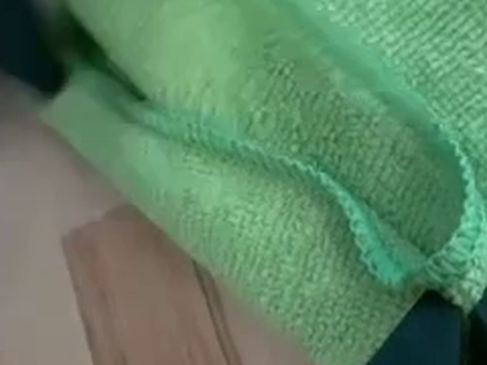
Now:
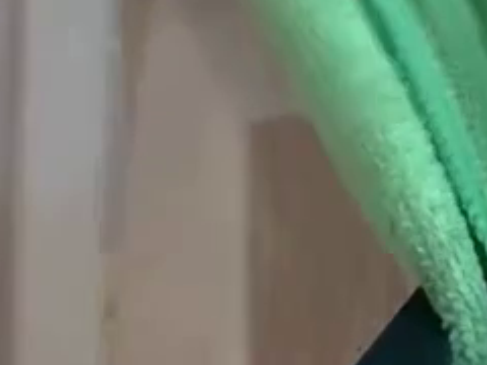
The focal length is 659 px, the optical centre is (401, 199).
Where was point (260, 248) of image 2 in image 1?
[98, 343]
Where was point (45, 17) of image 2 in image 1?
out of view
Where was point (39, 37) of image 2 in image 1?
out of view
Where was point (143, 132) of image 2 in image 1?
out of view
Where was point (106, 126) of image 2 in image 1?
out of view
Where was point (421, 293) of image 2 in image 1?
on the gripper
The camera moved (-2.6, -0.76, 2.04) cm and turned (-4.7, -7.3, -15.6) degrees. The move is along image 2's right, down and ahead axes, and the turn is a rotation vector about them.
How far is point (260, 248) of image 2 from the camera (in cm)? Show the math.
In image 1: (98, 343)
Lens distortion: small
Corrected for the turn = (98, 343) rotated by (4.7, 7.3, 15.6) degrees = (178, 212)
Disparity in x = 178 - 260 = -82 px
Pixels from centre = 178 - 401 = -223 px
Depth = (focal length * move right - pixels from centre * move ahead) / disparity = (659 * (-2.6) - (-223) * 2.04) / (-82) = (-1713.4 - (-454.92)) / (-82) = -1258.48 / (-82) = 15.3 cm
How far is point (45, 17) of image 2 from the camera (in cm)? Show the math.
In image 1: out of view, so can't triangulate
Depth ≈ 19.1 cm
